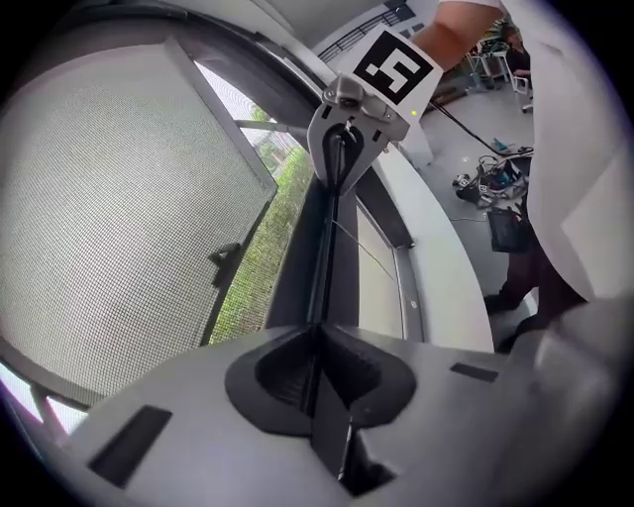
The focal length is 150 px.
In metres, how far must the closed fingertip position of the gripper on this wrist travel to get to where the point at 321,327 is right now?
0.008

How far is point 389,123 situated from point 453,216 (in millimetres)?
1545

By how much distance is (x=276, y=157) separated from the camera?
0.524 meters

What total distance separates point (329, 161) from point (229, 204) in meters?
0.360

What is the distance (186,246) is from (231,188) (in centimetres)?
22.9

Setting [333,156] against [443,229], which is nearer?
[333,156]

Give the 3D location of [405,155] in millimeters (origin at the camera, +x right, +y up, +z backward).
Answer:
(1111, 1190, -1505)

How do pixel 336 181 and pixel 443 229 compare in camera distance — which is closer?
pixel 336 181

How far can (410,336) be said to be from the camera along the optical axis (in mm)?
557

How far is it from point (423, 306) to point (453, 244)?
0.376m

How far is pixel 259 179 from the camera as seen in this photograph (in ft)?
1.717

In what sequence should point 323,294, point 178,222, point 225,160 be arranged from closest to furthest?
point 323,294
point 178,222
point 225,160

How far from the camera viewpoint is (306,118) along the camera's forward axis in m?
0.377

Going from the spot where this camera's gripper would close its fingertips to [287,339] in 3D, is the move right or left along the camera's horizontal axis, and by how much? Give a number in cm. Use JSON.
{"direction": "left", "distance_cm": 2.5}

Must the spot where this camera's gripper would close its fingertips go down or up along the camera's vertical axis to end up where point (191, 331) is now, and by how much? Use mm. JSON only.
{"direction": "down", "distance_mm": 128}

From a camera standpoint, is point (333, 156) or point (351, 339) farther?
point (333, 156)

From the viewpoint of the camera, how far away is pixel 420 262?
0.736 m

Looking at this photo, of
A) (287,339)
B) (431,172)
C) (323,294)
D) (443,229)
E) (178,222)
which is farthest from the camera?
(431,172)

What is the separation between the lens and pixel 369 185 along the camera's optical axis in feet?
1.890

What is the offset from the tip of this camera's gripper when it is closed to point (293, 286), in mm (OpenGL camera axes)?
(-27, 24, -13)

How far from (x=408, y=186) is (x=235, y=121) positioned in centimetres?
125.1

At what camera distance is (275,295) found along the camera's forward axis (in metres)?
0.114

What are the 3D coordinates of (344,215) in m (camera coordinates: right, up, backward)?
(0.038, 0.049, -0.197)

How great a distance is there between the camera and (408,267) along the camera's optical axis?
29.84 inches

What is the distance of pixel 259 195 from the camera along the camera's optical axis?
0.505 m

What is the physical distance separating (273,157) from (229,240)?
1.220 ft

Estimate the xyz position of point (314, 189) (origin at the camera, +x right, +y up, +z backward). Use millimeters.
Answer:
(-2, 78, -180)
